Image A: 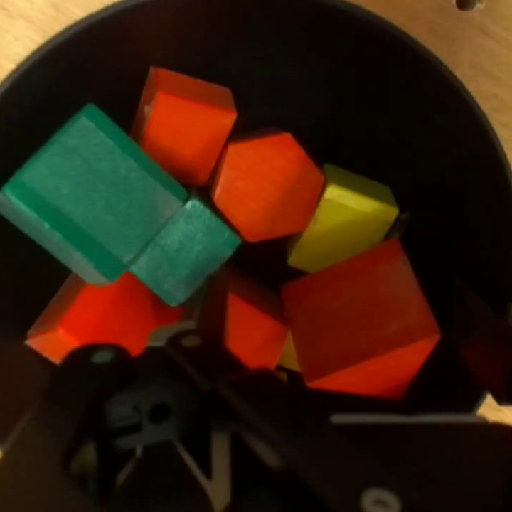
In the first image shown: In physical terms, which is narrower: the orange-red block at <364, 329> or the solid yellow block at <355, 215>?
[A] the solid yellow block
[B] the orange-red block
A

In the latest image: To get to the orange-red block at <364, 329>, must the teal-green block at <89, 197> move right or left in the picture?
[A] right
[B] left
A

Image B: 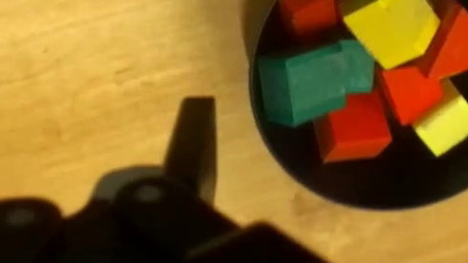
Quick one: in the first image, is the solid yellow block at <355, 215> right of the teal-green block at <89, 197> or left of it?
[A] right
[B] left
A

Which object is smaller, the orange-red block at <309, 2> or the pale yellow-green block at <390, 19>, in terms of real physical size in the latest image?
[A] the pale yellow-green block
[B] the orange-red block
B

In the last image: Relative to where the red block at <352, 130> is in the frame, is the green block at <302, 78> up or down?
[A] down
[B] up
B

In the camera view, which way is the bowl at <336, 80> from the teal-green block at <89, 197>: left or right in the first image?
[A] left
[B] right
B

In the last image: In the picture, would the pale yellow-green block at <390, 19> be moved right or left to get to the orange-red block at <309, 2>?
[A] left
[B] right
A

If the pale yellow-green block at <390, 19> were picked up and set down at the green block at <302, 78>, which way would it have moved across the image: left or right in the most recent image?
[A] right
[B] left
B

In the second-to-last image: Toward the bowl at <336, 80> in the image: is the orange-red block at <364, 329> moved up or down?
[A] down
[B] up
B

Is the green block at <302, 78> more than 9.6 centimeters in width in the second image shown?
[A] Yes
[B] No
B

